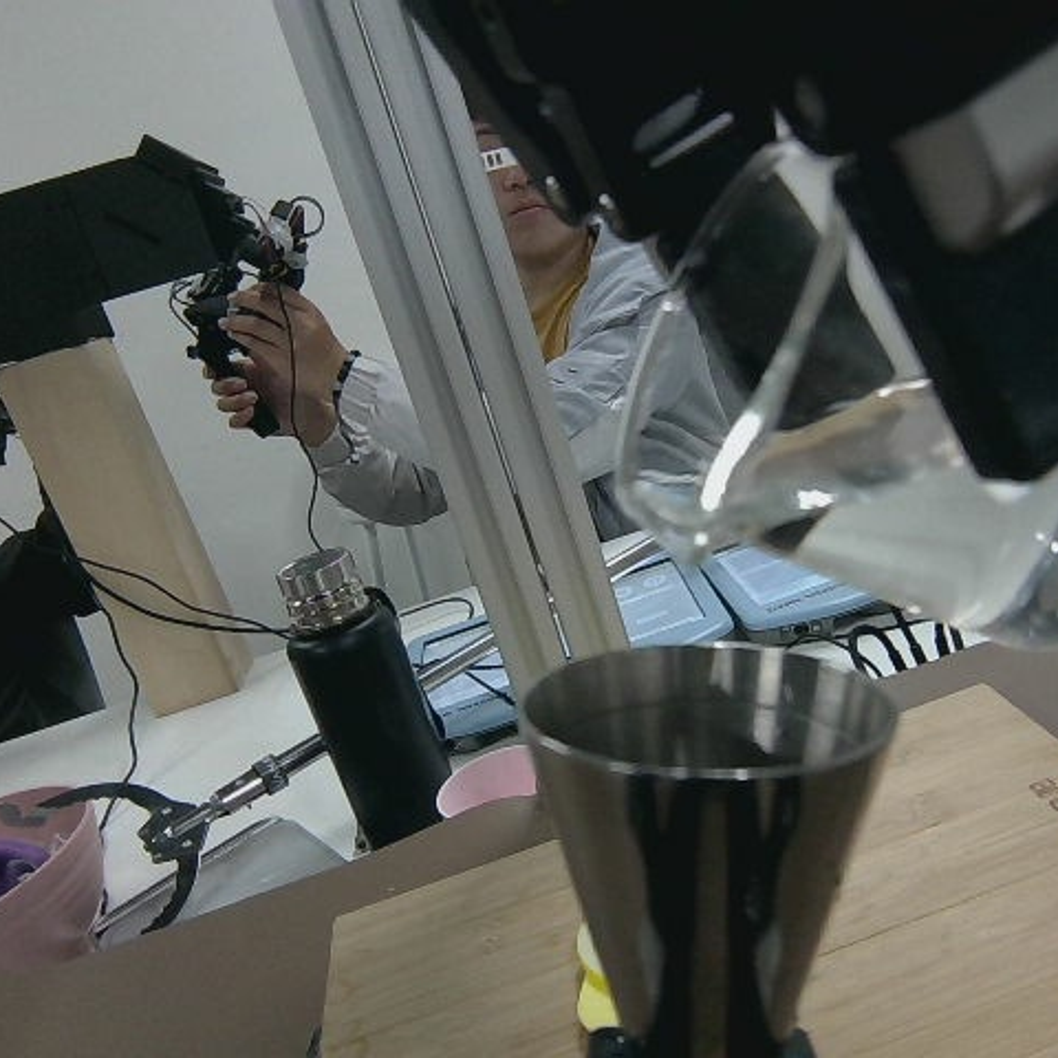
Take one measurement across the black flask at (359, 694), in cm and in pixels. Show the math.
Real span ≈ 6.7 cm
Opposite edges: (314, 713), (413, 672)
Span in pixels = √((413 - 314)² + (713 - 672)²) = 107 px
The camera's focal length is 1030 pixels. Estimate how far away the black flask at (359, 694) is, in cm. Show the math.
Depth = focal length × real span / span in pixels = 1030 × 6.7 / 107 = 64.5 cm
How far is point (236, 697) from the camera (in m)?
1.098
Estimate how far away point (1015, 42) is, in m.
0.103
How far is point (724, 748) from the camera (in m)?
0.153
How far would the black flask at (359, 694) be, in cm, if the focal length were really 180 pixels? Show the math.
Depth = focal length × real span / span in pixels = 180 × 6.7 / 107 = 11.3 cm
